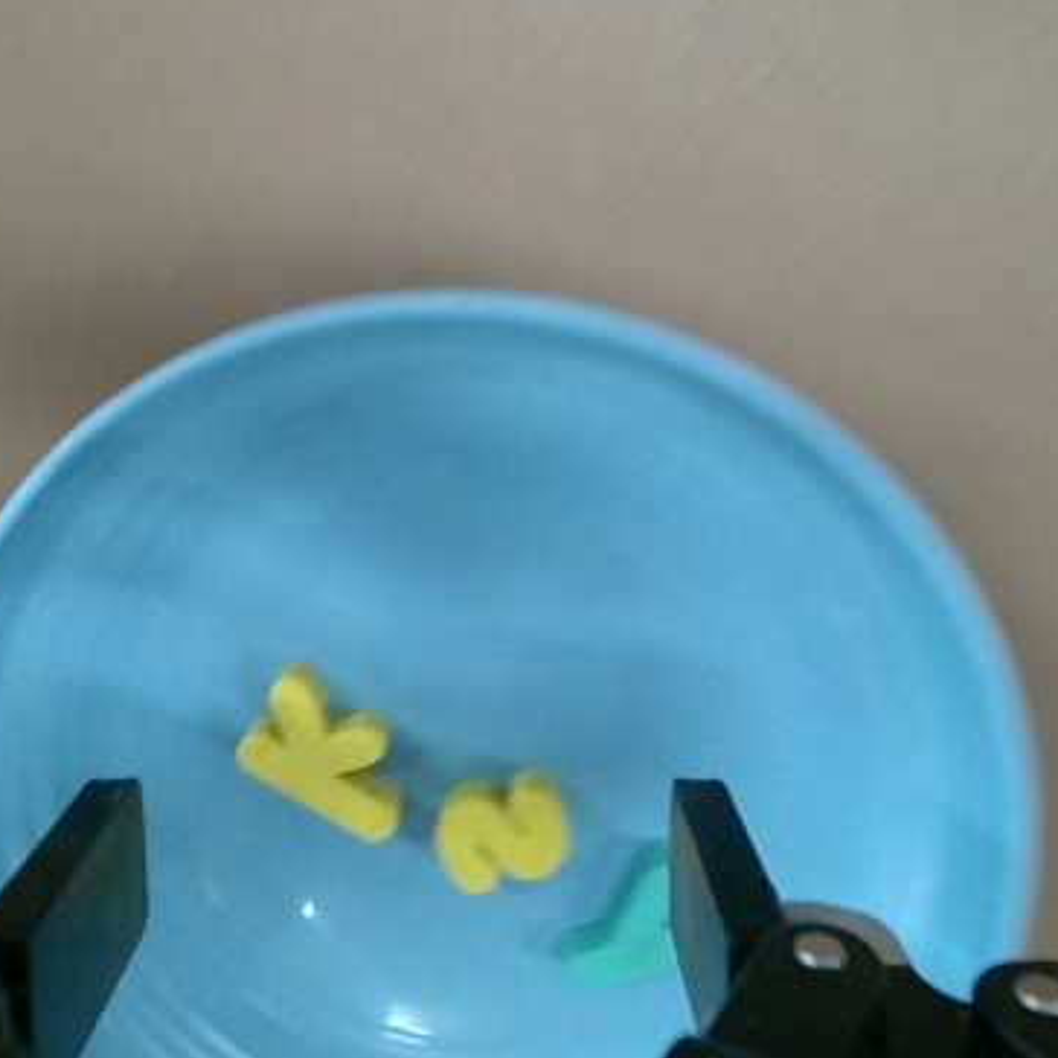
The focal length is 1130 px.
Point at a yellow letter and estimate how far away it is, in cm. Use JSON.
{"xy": [489, 835], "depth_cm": 21.3}
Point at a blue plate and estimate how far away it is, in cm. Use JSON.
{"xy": [547, 536], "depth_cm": 20.8}
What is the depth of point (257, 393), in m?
0.197
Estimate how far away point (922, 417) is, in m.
0.205
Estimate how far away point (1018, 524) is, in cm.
20.7
